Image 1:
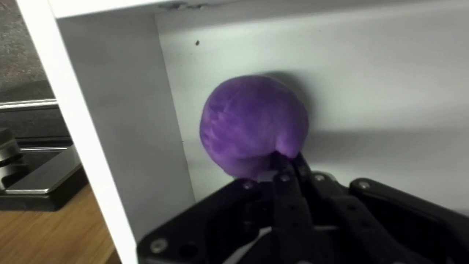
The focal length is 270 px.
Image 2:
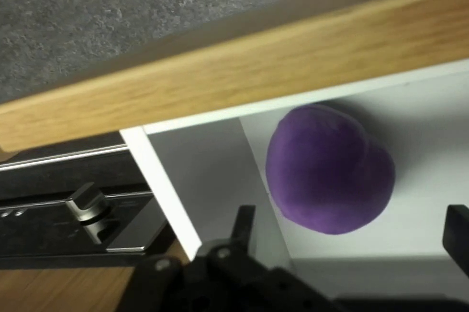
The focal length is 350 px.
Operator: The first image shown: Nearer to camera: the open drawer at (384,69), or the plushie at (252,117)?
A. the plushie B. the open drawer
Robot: A
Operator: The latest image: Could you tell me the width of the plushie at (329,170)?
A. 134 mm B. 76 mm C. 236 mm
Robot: B
